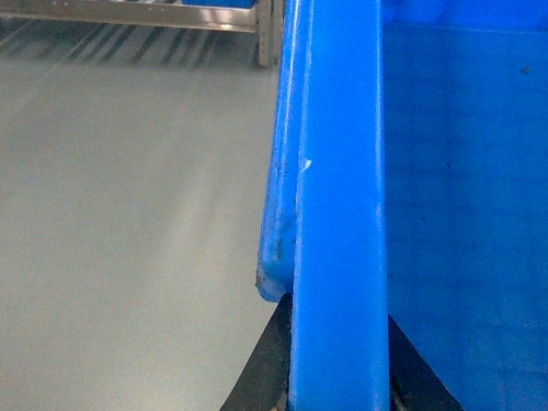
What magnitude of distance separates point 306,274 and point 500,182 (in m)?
0.217

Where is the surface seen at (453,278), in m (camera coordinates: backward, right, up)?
(-0.231, 0.095, -0.039)

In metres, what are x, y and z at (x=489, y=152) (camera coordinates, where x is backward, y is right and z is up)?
(-0.255, 0.126, 0.031)

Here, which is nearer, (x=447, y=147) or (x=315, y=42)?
(x=315, y=42)

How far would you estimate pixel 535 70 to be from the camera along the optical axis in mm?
273

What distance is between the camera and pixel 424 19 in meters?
0.271

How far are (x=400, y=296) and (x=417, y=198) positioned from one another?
56 mm

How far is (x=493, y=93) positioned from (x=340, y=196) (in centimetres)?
23.8

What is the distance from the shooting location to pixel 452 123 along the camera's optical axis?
0.261 m

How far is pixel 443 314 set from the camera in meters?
0.225

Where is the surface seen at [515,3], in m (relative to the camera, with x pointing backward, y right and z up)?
(-0.258, 0.143, 0.120)

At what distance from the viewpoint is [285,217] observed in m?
0.084

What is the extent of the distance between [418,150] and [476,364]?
120 mm

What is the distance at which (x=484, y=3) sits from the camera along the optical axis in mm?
256

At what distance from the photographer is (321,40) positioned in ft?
0.287

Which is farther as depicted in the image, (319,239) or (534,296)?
(534,296)

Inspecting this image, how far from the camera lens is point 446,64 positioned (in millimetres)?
274

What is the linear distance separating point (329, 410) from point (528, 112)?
263 mm

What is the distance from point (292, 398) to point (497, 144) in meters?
0.233

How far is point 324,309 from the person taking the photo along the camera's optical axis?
7.0 cm

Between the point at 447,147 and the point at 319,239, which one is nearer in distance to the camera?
the point at 319,239
